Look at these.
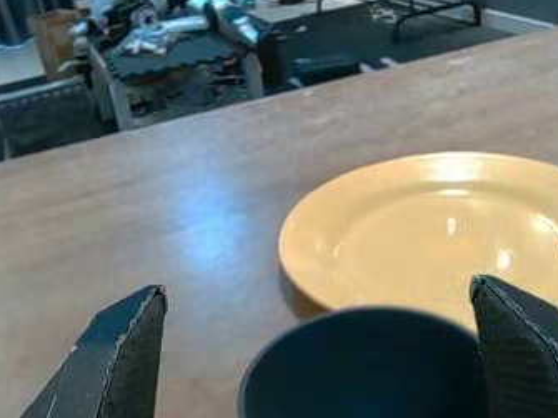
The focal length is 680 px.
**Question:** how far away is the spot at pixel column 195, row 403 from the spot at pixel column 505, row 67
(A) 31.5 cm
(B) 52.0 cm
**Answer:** (B) 52.0 cm

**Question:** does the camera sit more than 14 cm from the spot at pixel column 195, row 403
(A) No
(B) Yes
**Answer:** (B) Yes

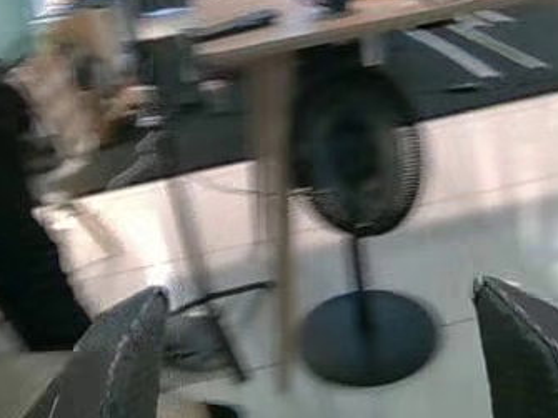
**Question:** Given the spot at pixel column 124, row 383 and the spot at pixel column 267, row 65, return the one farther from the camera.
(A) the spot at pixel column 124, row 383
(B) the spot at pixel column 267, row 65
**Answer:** (B) the spot at pixel column 267, row 65

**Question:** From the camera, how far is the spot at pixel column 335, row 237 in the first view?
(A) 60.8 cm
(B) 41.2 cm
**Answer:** (B) 41.2 cm

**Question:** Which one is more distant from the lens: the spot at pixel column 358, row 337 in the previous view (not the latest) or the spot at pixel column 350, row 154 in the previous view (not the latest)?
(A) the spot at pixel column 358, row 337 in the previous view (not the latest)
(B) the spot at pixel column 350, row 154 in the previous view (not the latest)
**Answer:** (B) the spot at pixel column 350, row 154 in the previous view (not the latest)

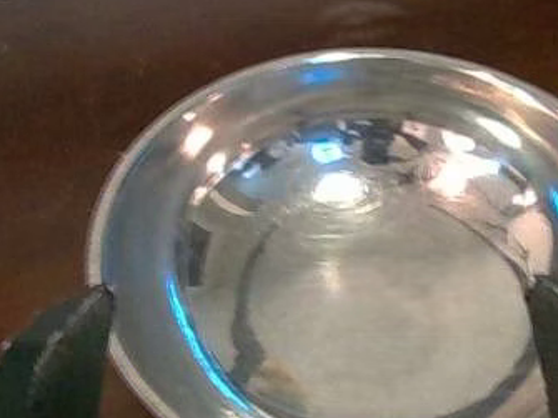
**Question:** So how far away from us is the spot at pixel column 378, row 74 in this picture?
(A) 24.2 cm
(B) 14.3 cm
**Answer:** (A) 24.2 cm

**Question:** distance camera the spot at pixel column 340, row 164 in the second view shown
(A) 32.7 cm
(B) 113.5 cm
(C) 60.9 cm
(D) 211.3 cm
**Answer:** (B) 113.5 cm

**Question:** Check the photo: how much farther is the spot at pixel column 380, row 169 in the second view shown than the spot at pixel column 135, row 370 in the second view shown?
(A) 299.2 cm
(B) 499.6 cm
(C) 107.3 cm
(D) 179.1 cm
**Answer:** (C) 107.3 cm

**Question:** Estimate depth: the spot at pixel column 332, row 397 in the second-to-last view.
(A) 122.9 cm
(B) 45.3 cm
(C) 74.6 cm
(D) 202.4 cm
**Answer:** (A) 122.9 cm

